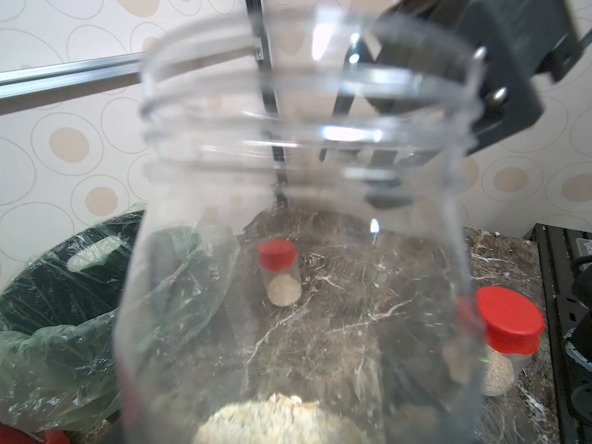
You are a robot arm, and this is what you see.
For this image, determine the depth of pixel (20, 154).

It's about 39.5cm away.

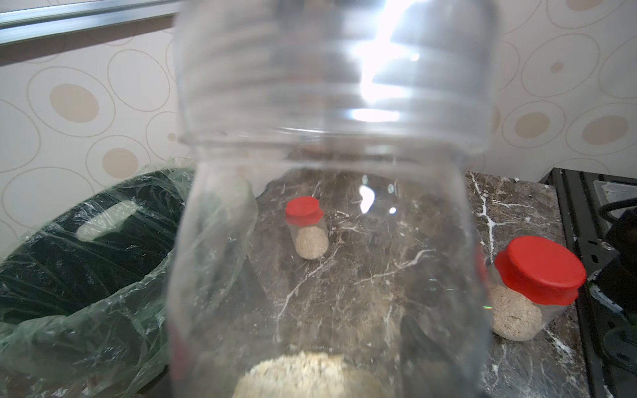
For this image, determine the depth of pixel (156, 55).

It's about 46.1cm away.

